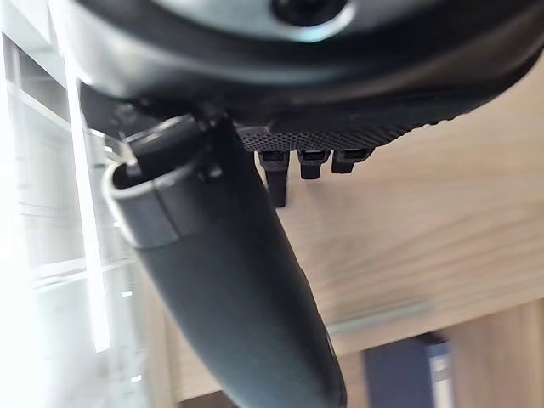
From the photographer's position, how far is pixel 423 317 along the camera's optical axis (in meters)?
0.232

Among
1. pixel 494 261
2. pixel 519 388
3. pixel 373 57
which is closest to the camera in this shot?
pixel 373 57

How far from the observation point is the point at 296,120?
5.8 centimetres

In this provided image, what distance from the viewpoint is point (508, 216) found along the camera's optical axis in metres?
0.252

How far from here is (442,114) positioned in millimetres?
58

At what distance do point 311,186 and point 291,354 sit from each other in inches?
5.82

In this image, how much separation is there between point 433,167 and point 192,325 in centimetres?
24.1

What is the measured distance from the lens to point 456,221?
0.238 metres

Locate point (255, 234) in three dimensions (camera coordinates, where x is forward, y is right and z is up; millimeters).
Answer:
(61, -6, -7)

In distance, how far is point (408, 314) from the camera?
0.748 ft

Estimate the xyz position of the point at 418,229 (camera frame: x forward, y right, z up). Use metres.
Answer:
(0.229, 0.124, -0.020)

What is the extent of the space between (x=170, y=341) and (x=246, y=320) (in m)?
0.160

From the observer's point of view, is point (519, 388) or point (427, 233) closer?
point (427, 233)

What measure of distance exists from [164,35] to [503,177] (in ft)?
1.035

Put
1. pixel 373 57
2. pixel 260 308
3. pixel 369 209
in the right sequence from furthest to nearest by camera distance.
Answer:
pixel 369 209
pixel 260 308
pixel 373 57

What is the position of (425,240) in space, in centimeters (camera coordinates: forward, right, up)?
(23.1, 13.1, -3.1)

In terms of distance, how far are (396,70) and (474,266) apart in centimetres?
27.1

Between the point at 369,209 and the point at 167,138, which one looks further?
the point at 369,209

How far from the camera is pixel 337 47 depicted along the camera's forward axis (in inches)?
1.65

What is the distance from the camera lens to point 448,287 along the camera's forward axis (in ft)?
0.780

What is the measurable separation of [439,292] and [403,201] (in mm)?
92

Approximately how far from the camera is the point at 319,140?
0.248 feet

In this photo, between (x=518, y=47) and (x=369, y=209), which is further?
(x=369, y=209)
